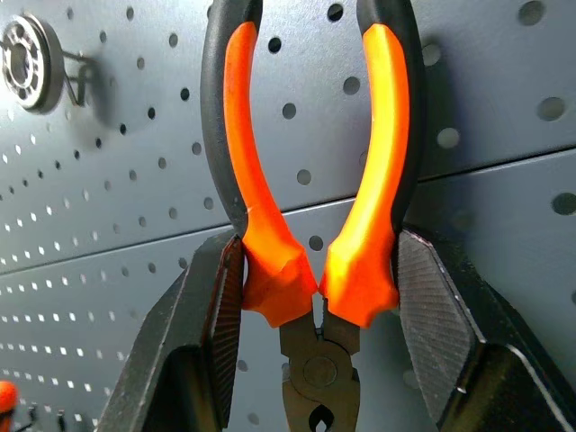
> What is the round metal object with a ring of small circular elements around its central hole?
It appears to be a metal ball bearing.
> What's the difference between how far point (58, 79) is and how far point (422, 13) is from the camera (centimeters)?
7.1cm
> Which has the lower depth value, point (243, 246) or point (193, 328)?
point (193, 328)
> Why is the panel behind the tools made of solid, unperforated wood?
The panel is not solid, unperforated wood; it is a grey pegboard covered with holes.
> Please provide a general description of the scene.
A pair of pliers with orange and black handles is positioned between two dark gripper fingers in front of a grey perforated panel. A round metal bearing hangs on the panel at the upper left, and part of another orange object is visible at the lower left edge.
